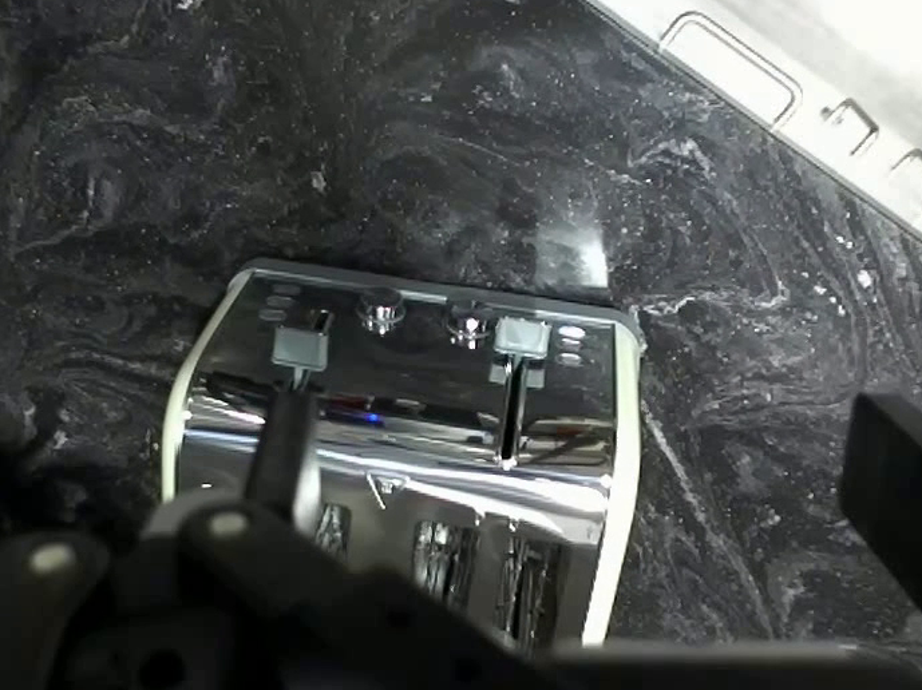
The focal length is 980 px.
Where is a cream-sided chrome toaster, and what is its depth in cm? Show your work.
Position in the image: (412, 425)
Edges: (165, 420), (638, 487)
Apparent span = sqrt((638 - 165)^2 + (487 - 420)^2) = 478 px
Real span ≈ 26.8 cm
Depth = focal length * real span / apparent span = 980 * 26.8 / 478 = 54.9 cm
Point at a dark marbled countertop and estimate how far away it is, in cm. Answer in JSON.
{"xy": [66, 143], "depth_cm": 65.0}
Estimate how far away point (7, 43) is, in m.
0.626
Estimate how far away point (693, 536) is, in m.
0.717
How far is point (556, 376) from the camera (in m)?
0.590
